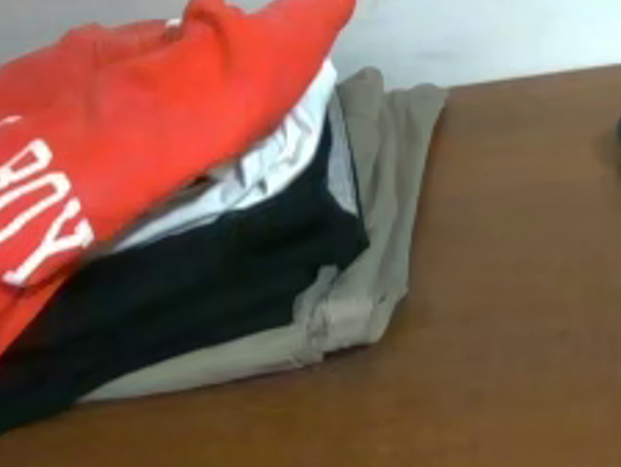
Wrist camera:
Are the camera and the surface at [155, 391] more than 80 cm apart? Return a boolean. false
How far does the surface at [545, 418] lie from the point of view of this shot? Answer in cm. The estimated depth of the surface at [545, 418] from the camera is 33.3 cm.
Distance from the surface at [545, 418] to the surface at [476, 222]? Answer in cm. The actual distance between the surface at [476, 222] and the surface at [545, 418] is close to 15.2 cm.
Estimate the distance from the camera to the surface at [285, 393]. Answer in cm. Along the camera's viewing axis, the surface at [285, 393] is 38.6 cm out.
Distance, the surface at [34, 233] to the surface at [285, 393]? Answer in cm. The surface at [34, 233] and the surface at [285, 393] sit about 11.8 cm from each other.
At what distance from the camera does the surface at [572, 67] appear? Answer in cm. From the viewpoint of this photo, the surface at [572, 67] is 59.8 cm away.
